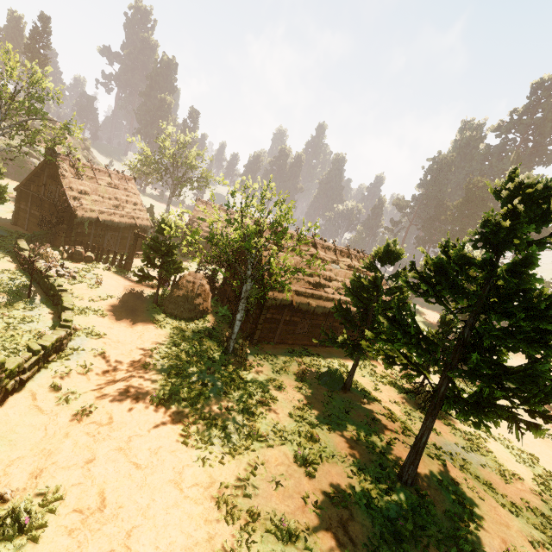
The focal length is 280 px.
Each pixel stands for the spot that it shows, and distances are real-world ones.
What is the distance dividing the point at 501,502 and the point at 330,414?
289 inches

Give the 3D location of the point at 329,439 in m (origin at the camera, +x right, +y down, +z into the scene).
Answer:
(2.28, 7.02, 11.86)

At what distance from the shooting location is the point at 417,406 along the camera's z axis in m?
18.0

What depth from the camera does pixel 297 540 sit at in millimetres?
7617

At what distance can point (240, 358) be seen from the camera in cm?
1573

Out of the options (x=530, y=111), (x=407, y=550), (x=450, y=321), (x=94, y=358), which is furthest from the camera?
(x=530, y=111)

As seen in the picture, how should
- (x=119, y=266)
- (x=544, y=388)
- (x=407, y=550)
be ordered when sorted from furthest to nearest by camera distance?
(x=119, y=266), (x=407, y=550), (x=544, y=388)

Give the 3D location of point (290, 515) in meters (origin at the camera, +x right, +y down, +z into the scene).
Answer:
(0.43, 7.17, 8.27)

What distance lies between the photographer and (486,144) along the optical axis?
7625cm

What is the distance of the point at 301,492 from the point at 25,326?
1443 centimetres

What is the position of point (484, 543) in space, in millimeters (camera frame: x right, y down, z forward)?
(6609, 8498, 8758)

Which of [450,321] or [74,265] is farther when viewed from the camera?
[74,265]

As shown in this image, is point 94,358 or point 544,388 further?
point 94,358

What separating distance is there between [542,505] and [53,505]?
62.4 feet

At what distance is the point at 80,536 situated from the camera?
655 centimetres

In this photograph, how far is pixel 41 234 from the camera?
2281 cm

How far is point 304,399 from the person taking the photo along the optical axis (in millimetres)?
14297

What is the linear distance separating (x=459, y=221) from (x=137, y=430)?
71945mm

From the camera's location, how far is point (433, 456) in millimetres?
12055

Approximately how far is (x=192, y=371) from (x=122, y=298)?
9.11m

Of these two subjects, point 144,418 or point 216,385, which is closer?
point 144,418

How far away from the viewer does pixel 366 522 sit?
862cm

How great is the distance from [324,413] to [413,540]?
5611 mm
